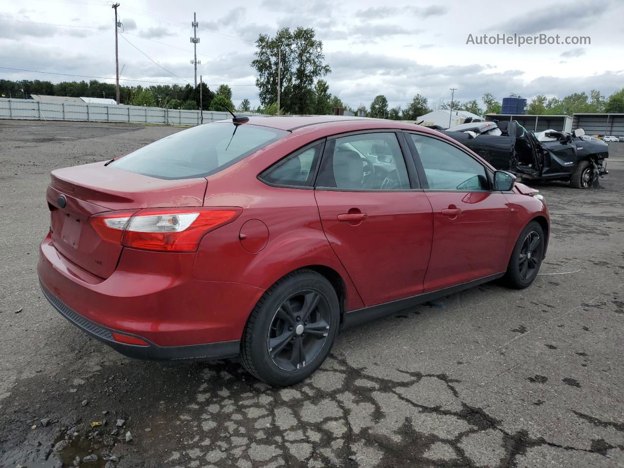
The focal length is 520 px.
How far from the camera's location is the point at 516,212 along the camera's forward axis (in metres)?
4.55

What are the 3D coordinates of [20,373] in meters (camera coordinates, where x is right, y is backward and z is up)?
(-1.72, -3.05, -0.83)

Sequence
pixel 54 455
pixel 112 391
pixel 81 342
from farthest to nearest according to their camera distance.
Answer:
pixel 81 342 → pixel 112 391 → pixel 54 455

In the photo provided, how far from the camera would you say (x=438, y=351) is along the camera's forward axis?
3590 mm

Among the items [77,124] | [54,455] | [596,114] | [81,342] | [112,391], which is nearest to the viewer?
[54,455]

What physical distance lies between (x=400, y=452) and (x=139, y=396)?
145 centimetres

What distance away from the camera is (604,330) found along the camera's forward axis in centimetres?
408

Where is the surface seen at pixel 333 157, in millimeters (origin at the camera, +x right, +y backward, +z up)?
(133, -3248, 480)

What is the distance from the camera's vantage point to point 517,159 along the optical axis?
12680 mm

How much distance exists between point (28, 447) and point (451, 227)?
2957 millimetres

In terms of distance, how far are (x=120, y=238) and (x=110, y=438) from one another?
0.97 meters

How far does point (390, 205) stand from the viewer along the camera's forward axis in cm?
340

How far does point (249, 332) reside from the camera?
2770 mm

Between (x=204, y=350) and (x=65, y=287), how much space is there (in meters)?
0.86

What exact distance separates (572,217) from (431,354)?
23.4 feet

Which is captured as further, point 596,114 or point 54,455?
point 596,114

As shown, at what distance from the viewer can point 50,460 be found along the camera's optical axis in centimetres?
234

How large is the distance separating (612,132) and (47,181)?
71.7m

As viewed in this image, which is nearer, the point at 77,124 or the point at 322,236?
the point at 322,236

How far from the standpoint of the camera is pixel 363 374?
10.6ft

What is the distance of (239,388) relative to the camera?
3.02 meters

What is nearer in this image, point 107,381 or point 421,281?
point 107,381

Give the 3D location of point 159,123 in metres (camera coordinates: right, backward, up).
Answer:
(-15.03, -50.78, 10.91)
